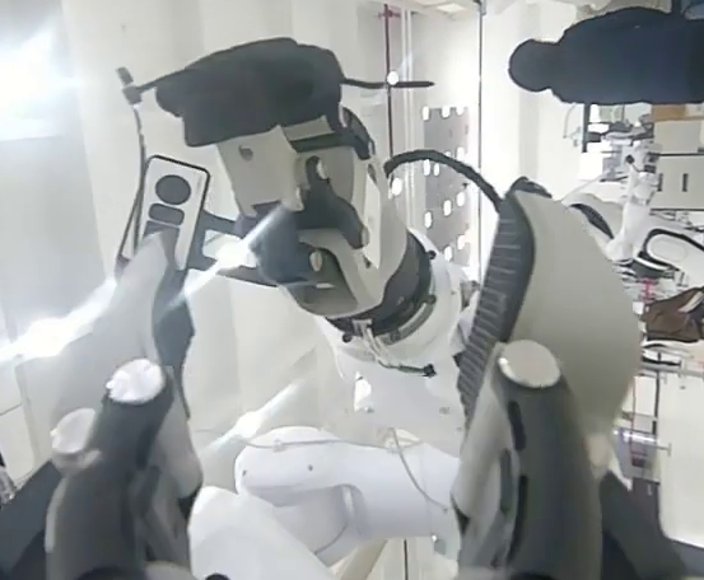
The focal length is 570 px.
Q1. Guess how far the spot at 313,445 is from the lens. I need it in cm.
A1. Its depth is about 64 centimeters.

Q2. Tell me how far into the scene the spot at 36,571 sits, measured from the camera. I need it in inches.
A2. Somewhere near 3 inches.

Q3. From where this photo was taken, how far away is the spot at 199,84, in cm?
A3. Roughly 17 centimeters from the viewpoint.

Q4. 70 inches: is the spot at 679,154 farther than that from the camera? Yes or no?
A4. yes

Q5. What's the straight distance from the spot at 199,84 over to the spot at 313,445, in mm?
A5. Straight line: 521 millimeters.

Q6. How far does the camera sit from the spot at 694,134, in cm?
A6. 313 centimeters from the camera.

